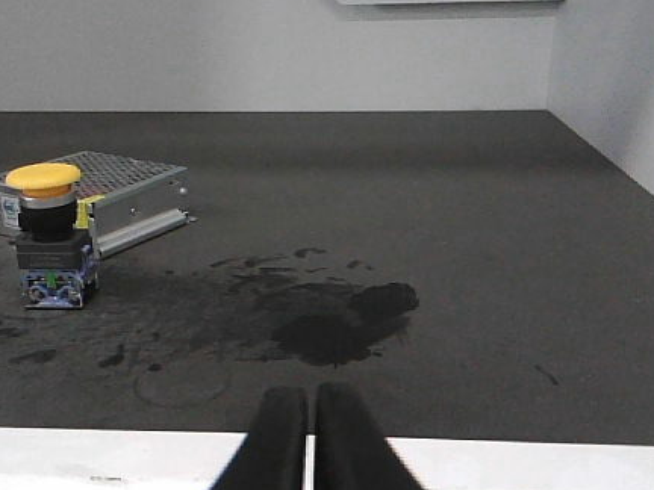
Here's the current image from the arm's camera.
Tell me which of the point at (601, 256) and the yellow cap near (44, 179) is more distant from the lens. The point at (601, 256).
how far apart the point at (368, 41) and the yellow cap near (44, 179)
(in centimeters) 62.4 cm.
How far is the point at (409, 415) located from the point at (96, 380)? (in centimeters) 14.5 cm.
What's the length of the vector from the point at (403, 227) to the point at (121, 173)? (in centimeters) 20.8 cm.
